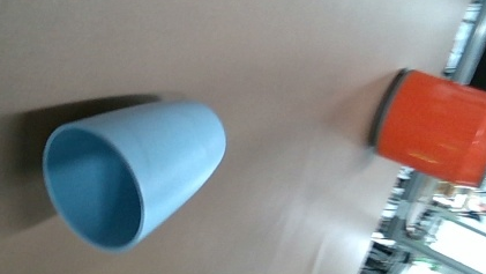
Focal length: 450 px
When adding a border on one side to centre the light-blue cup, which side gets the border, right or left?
Left.
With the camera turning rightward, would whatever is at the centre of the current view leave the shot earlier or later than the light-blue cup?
Later.
